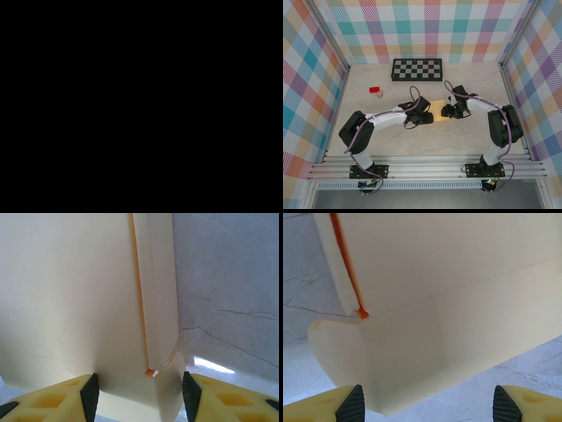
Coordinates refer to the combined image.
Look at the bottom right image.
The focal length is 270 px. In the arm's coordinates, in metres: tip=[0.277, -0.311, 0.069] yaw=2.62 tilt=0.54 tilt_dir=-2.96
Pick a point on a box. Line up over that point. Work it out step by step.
Box: at (472, 220)
Where the gripper would land: (419, 390)
Error right in the image ~ 0.022 m
Error up in the image ~ 0.062 m
Image right, in the arm's axes = (cos(yaw), sin(yaw)) = (cos(2.62), sin(2.62)) = (-0.867, 0.498)
Image up, in the arm's axes = (-sin(yaw), cos(yaw)) = (-0.498, -0.867)
Move = error right * image right + error up * image up = 0.022 * (-0.867, 0.498) + 0.062 * (-0.498, -0.867) = (-0.050, -0.043) m
New position = tip + move = (0.277, -0.311) + (-0.050, -0.043) = (0.227, -0.354) m
Length of the move = sqrt((-0.050)**2 + (-0.043)**2) = 0.066 m
Lined up already (within 0.02 m)? 0.066 >= 0.02, so no
